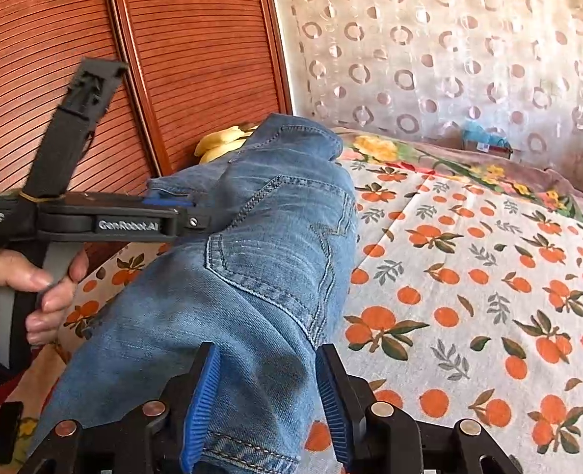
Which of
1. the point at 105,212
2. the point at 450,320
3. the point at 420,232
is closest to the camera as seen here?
the point at 105,212

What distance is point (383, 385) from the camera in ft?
0.622

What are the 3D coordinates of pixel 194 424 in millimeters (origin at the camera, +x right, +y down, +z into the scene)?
(-27, 52, 71)

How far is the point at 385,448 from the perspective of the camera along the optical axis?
6.2cm

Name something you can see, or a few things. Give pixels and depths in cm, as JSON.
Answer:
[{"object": "white sheet", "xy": [491, 285], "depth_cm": 25.6}]

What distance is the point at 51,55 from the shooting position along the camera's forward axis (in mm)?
464

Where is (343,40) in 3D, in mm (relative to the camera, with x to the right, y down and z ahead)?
(375, -1356, 1762)

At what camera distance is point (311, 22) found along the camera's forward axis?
1773 mm

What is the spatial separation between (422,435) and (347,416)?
24mm

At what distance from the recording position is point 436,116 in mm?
1767

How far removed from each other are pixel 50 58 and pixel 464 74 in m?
2.054

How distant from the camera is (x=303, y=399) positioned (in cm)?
11.7

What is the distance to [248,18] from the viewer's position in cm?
98.1

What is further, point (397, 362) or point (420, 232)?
point (420, 232)

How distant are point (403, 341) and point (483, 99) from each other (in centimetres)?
200.9

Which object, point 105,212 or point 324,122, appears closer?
point 105,212

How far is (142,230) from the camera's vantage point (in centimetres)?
17.2

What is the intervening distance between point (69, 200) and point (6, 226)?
0.150 feet
